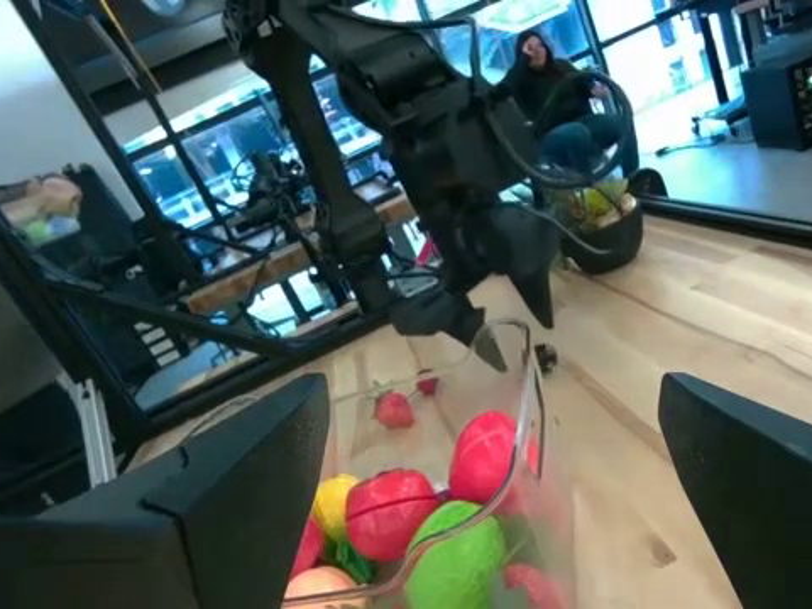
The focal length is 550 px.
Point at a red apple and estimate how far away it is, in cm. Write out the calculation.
Position in the image: (395, 499)
Endpoints: (357, 550), (414, 470)
Apparent span = √((414 - 357)² + (550 - 470)²) = 98 px
Real span ≈ 5.3 cm
Depth = focal length · real span / apparent span = 550 · 5.3 / 98 = 29.7 cm
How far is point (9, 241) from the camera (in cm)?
61.8
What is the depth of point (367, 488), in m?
0.323
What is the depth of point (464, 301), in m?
0.429
